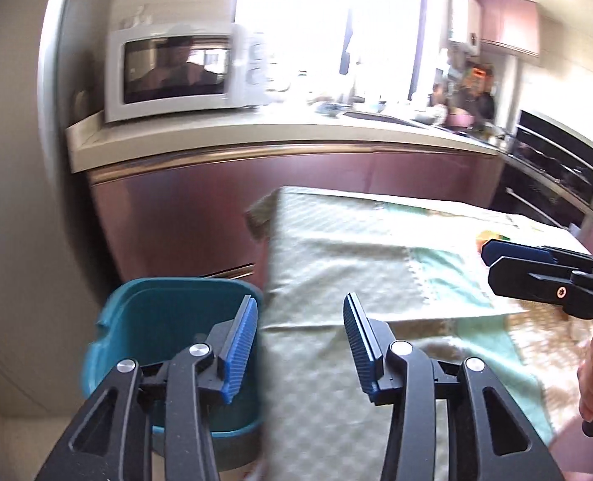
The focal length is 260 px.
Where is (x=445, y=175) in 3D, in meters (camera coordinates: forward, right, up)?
(1.014, 0.693, 0.299)

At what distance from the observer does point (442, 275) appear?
0.25 meters

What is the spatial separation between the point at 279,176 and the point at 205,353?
53.2 cm

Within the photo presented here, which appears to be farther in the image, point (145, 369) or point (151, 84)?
point (151, 84)

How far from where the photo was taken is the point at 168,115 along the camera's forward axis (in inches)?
21.07

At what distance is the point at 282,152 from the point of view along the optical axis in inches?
21.34

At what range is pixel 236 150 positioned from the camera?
483 mm

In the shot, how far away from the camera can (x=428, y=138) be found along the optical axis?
0.80 meters

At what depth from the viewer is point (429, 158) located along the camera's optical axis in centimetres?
86.6

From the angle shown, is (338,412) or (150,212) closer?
(338,412)

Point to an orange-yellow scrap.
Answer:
(489, 234)

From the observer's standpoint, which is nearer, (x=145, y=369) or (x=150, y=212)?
(x=145, y=369)

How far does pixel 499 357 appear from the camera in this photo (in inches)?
6.05

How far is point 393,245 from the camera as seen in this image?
287 mm

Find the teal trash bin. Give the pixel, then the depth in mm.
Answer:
(151, 320), 285 mm

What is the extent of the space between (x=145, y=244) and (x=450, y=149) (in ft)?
3.85

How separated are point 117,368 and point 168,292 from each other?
242 mm

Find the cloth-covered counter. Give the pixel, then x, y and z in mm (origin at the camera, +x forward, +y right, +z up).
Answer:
[358,259], at (258, 64, -20)

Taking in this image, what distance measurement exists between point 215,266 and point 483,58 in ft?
8.64

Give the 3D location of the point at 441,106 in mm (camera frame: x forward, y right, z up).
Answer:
(1469, 1063, 983)
